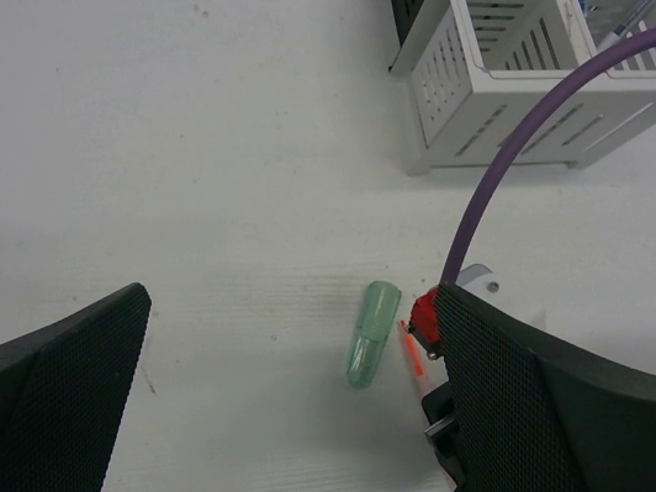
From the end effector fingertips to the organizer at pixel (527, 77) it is 26.9 centimeters.
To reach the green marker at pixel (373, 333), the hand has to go right.
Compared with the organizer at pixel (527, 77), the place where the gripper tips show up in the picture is lower.
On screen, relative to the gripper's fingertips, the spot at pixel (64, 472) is lower.
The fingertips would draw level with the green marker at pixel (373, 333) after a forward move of 11.6 centimeters.
